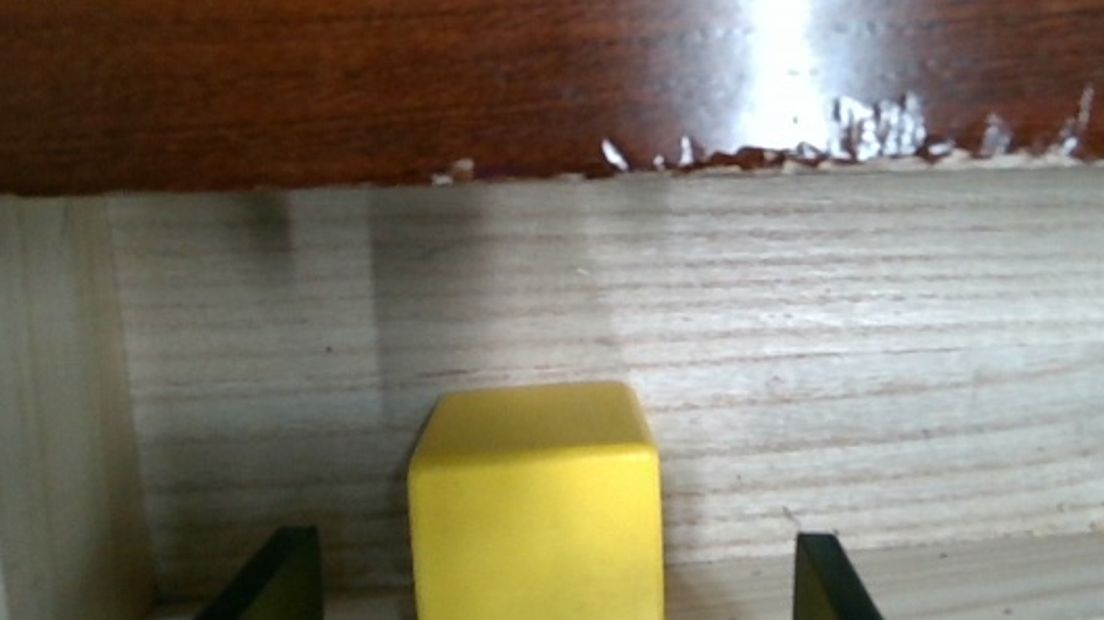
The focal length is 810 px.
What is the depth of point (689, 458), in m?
0.212
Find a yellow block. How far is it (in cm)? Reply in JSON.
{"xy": [533, 479], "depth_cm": 15.8}
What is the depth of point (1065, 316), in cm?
21.6
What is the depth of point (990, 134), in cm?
11.9
